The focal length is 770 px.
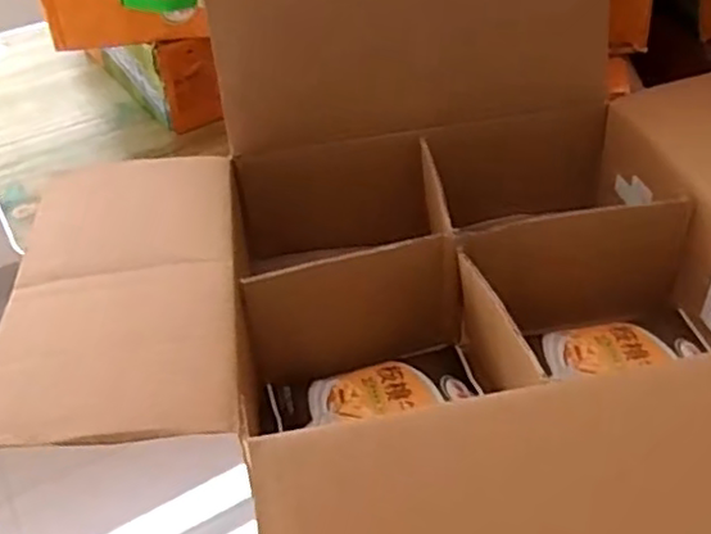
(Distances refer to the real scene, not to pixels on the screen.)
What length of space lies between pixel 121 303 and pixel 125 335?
0.024 meters

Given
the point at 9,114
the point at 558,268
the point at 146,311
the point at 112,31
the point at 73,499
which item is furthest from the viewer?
the point at 73,499

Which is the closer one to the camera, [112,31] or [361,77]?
[361,77]

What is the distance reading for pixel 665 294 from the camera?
54.8cm

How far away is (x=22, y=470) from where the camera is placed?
144.6 cm

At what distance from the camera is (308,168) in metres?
0.599

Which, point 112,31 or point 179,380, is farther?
point 112,31

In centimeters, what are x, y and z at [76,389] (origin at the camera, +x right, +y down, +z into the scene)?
(-14.7, 6.3, 40.5)

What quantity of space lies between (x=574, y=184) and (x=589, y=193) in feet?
0.064

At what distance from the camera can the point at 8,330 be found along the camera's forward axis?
431mm

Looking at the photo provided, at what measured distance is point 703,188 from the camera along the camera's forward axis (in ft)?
1.653

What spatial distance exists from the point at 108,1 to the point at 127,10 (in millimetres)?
21

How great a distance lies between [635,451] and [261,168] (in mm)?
348

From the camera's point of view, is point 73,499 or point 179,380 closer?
point 179,380

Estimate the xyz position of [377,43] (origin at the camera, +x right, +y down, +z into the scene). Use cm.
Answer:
(1.5, -16.4, 54.7)

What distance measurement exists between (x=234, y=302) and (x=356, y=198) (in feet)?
0.645

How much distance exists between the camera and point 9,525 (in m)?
1.459

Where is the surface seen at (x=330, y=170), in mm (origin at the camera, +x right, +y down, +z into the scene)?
(-21, -78, 600)

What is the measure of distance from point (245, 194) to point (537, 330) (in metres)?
0.246

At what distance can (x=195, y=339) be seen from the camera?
1.391 ft

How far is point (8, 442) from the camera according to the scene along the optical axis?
1.203 feet

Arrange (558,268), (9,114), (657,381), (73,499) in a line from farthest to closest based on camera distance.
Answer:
(73,499) → (9,114) → (558,268) → (657,381)

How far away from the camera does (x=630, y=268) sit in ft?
1.735
